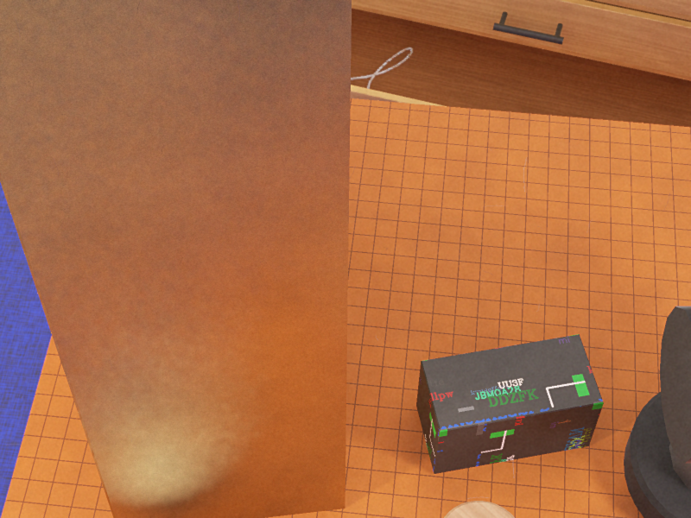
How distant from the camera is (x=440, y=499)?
40.46 inches

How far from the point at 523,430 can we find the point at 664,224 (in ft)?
0.930

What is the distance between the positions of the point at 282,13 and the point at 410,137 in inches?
26.14

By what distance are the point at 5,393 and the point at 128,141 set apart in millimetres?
1457

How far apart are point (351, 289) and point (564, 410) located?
0.235 metres

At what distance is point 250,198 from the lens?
689mm

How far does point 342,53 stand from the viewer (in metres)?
0.608

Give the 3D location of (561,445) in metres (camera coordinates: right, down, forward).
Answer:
(0.171, 0.148, 1.042)

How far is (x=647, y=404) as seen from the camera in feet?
3.415

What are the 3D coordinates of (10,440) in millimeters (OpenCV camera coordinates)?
(-502, 272, 1965)

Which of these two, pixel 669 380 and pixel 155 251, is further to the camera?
pixel 669 380

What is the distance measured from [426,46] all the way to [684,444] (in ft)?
4.191

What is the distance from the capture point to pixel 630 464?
101.4 centimetres

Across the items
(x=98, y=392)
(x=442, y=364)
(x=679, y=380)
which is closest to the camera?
(x=98, y=392)

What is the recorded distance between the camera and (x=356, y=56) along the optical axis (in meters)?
2.079

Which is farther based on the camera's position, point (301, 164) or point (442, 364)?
point (442, 364)

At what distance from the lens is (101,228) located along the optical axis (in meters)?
0.693

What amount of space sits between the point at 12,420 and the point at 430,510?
1119 mm

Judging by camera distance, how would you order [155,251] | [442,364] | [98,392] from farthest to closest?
[442,364], [98,392], [155,251]

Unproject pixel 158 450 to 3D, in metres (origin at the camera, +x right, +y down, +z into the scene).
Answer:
(-0.129, 0.132, 0.905)

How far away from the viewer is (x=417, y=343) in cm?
111.0

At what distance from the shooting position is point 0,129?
62.1cm

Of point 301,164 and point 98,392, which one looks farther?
point 98,392
